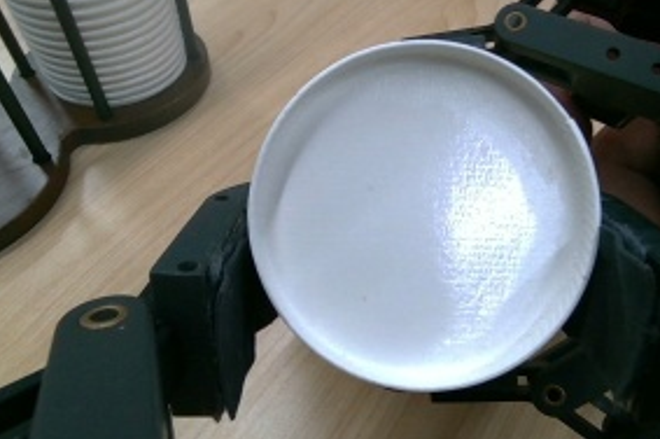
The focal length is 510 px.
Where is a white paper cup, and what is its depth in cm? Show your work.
Pixel: (423, 208)
Opposite edges: (270, 138), (580, 293)
Size in the image = √((580 − 270)² + (293 − 138)²) = 347 px
Physical size ≈ 5.7 cm
Depth = focal length × physical size ÷ size in the image = 510 × 5.7 ÷ 347 = 8.4 cm
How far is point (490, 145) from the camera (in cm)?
8.6
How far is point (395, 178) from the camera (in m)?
0.087
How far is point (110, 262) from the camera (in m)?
0.218
